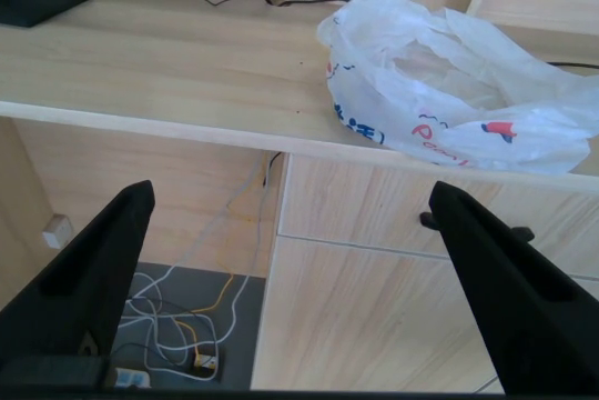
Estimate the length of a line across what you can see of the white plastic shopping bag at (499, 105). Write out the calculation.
Actual size ~ 25.0 cm
Edges: (331, 49), (592, 136)
Apparent size = sqrt((592 - 331)**2 + (136 - 49)**2) = 275 px
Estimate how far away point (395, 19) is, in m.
0.504
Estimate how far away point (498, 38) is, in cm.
47.9
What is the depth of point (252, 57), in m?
0.517
